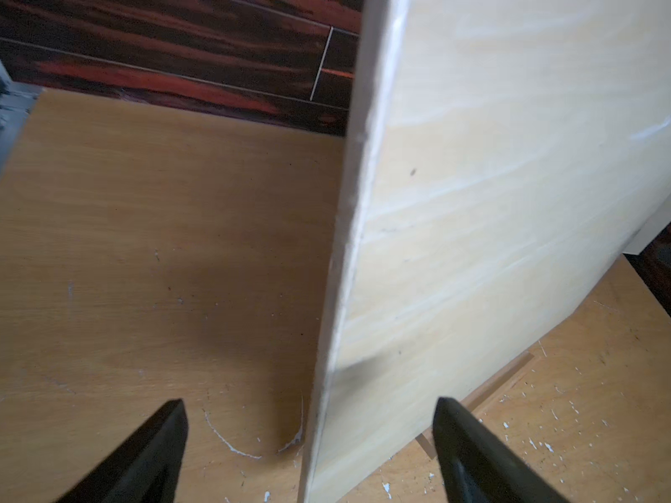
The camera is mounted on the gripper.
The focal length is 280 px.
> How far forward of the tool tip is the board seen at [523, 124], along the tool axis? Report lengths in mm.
23
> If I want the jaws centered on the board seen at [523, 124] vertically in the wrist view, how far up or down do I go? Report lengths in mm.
83 up
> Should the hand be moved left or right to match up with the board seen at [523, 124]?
right
